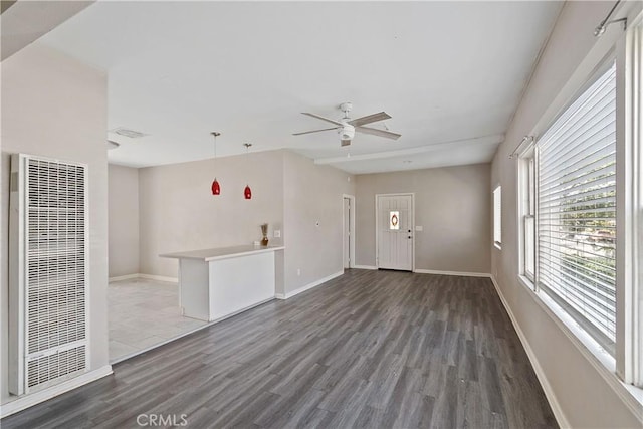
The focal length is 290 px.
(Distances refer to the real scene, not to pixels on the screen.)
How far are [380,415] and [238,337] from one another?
2.00 m

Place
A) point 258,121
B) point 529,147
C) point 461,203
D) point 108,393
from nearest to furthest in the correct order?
1. point 108,393
2. point 529,147
3. point 258,121
4. point 461,203

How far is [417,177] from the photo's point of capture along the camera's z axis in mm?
7430

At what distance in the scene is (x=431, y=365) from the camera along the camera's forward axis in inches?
109

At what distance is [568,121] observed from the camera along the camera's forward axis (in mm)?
2002

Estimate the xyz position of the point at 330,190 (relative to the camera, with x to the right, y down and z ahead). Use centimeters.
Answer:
(20, -57, 685)

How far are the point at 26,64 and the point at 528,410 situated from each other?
14.7ft

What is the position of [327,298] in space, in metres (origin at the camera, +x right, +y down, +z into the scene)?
(0.10, 1.48, 5.09)

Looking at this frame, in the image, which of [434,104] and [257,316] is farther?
[257,316]

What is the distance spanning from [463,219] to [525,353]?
4369 mm

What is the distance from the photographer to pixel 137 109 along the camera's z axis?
3.45 metres

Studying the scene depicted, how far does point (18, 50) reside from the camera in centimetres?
195

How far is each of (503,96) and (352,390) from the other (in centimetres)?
329

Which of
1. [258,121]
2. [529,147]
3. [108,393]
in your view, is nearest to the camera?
[108,393]

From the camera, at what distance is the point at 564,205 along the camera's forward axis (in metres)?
2.08

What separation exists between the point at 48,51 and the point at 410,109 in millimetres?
3417

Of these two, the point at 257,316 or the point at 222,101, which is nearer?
the point at 222,101

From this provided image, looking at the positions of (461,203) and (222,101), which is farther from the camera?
(461,203)

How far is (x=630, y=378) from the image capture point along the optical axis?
3.88 feet

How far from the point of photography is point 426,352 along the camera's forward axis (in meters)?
3.05

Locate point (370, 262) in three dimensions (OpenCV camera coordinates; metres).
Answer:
(1.35, 1.33, 8.05)

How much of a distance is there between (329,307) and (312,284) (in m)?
1.46

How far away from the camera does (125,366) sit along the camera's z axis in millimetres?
2777
